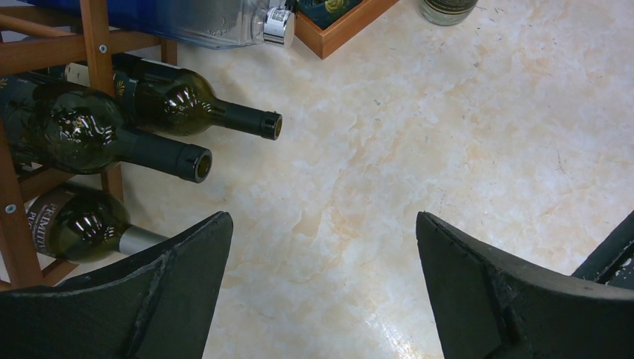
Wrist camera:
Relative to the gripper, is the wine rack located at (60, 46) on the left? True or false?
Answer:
true
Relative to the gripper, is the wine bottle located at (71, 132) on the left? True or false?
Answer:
true
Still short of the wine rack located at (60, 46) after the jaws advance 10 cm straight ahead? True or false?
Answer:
true
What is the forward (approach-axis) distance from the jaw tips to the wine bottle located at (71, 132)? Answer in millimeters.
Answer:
About 106 mm, forward only.
